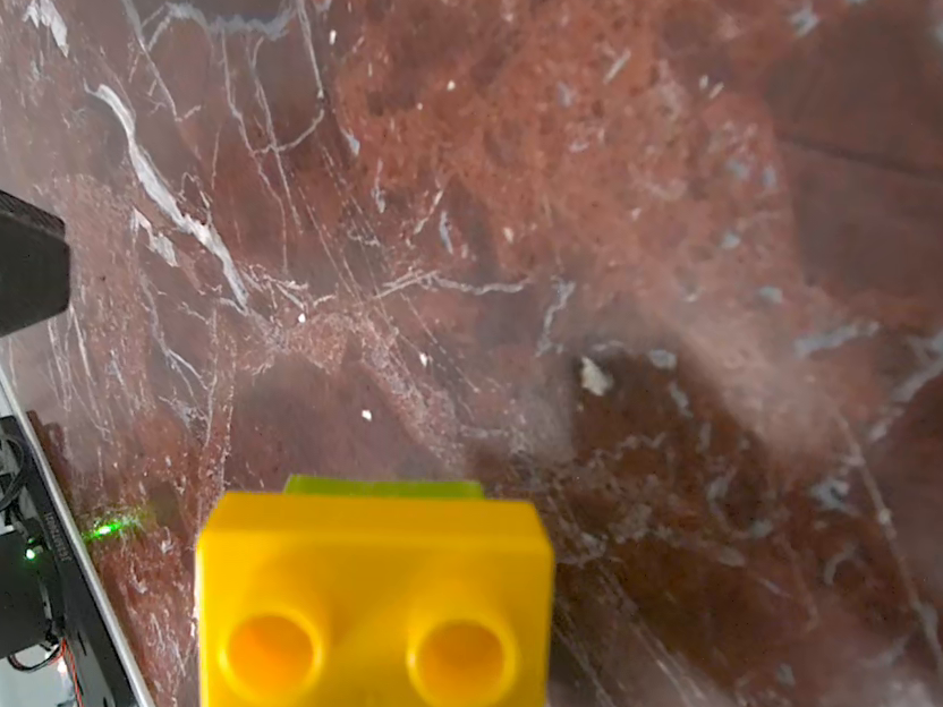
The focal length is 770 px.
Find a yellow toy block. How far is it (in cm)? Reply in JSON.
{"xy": [371, 602], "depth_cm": 7.4}
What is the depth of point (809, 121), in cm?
9.2
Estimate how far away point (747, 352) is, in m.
0.10
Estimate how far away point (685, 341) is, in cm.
11.0
